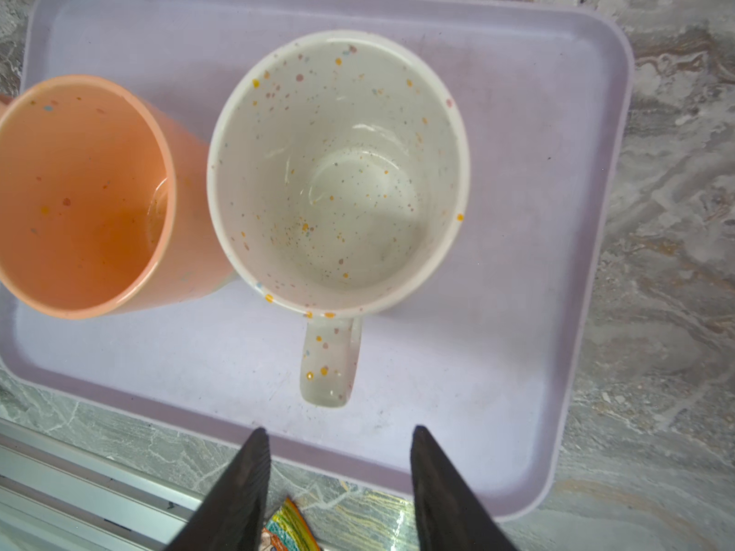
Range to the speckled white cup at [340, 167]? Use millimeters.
Approx. 191 millimeters.

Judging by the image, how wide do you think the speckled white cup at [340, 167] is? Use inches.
Approx. 3.4 inches.

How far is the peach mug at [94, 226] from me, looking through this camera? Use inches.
Approx. 6.7 inches.

